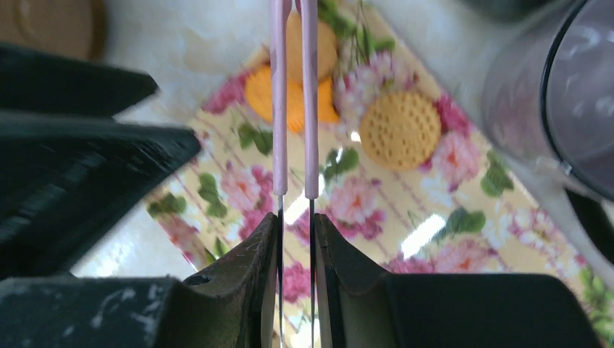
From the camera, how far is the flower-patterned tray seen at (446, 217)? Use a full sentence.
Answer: The depth of the flower-patterned tray seen at (446, 217) is 20.0 cm.
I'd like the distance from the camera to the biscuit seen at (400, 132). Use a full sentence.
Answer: The biscuit seen at (400, 132) sits 18.8 cm from the camera.
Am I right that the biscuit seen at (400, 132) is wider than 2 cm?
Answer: Yes.
